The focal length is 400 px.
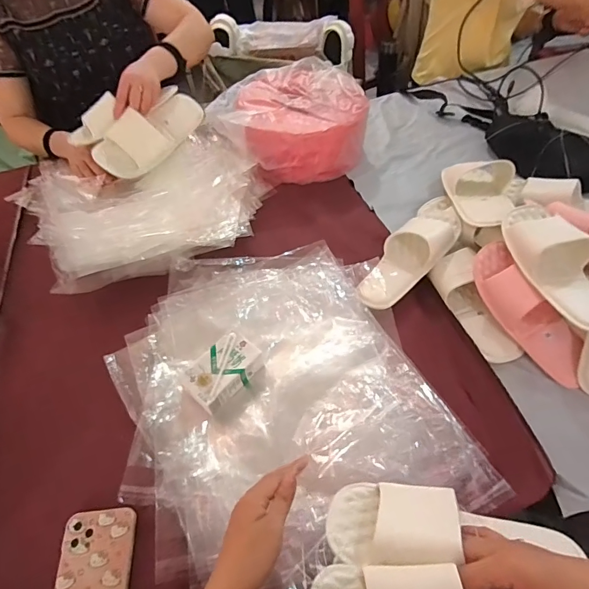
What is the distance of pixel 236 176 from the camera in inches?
29.69

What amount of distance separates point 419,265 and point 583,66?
0.783 m

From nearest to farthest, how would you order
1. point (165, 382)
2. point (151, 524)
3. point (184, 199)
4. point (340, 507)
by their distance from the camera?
point (340, 507) → point (151, 524) → point (165, 382) → point (184, 199)

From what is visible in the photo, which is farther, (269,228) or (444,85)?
(444,85)

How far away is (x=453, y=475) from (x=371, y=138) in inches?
29.04

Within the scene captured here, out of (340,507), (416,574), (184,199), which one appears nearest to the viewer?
(416,574)

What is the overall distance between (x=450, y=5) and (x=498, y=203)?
2.294 ft

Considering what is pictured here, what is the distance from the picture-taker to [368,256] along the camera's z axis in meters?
0.709

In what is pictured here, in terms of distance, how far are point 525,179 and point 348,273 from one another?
1.339ft

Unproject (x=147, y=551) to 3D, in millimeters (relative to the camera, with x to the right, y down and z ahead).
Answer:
(-167, 292, 460)

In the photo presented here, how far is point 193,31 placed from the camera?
0.921 meters

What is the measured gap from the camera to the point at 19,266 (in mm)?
729

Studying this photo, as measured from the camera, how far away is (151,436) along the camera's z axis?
0.534 m

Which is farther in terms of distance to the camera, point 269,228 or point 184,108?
point 184,108

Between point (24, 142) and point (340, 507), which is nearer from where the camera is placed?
point (340, 507)

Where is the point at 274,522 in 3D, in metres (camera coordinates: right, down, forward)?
(-0.019, 0.218, 0.385)

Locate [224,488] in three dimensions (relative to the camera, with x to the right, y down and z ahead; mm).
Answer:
(-85, 234, 489)

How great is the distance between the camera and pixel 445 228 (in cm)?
67.0

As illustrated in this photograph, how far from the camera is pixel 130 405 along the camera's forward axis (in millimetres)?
569

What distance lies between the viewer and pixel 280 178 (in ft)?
2.749

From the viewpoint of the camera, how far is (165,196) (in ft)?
2.402

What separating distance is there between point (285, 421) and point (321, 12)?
2475 millimetres

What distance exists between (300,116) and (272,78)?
0.157 m
